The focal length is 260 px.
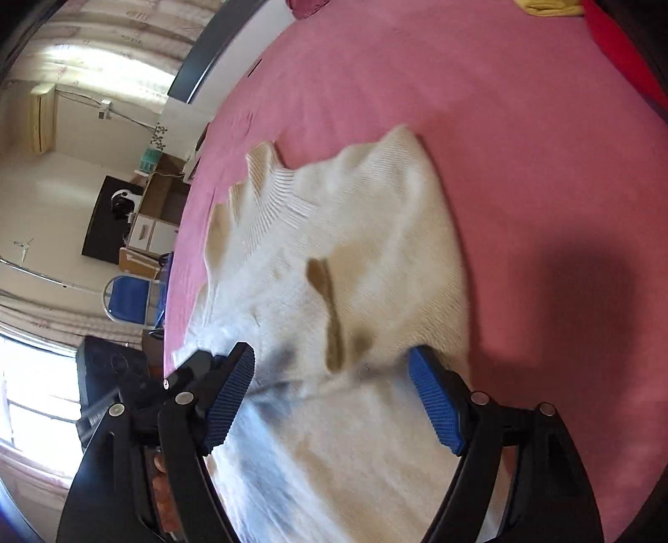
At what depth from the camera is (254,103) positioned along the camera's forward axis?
0.578 m

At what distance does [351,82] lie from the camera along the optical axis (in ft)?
0.844

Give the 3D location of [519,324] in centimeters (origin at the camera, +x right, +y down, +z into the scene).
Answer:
(9.5, 2.3, 10.3)

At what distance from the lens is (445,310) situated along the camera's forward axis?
0.133 metres

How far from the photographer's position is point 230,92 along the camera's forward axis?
1196 mm

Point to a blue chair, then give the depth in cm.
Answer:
(129, 301), 119.1 cm

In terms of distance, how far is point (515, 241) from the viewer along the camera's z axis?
0.368ft

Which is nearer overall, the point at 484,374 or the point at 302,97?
the point at 484,374

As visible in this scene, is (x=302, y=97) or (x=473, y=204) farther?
(x=302, y=97)

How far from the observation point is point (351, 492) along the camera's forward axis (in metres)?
0.140

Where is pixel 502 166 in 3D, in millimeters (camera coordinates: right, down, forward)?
(104, -68, 121)

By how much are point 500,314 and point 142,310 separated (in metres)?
1.700

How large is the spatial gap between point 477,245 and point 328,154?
18.7 centimetres

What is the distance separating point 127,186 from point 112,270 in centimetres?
67.2

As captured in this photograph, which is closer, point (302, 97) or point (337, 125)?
point (337, 125)

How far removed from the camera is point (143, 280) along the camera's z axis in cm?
132.6

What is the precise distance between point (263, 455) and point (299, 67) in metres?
0.675

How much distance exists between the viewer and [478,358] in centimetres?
11.5
